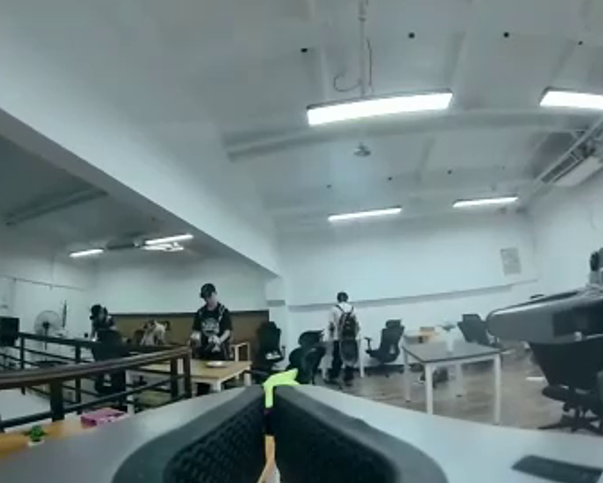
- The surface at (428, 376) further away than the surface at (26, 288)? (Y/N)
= N
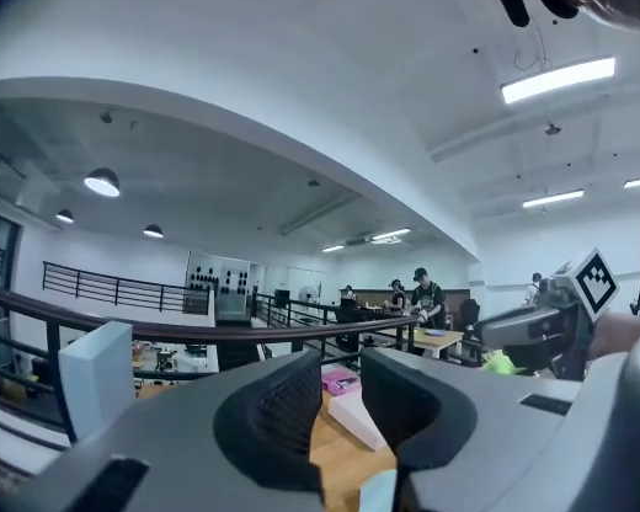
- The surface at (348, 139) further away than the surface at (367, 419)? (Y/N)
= Y
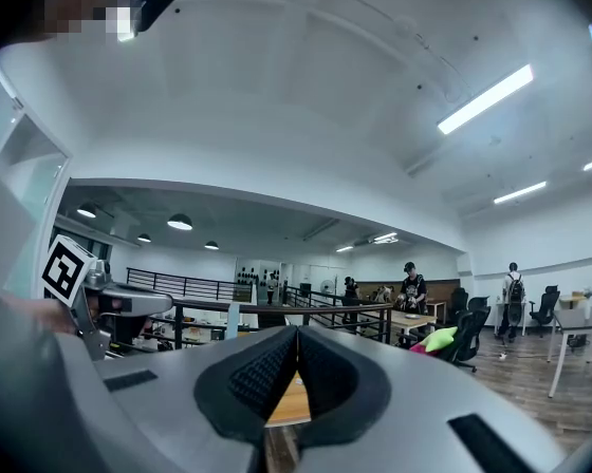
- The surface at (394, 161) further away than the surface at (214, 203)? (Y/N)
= N
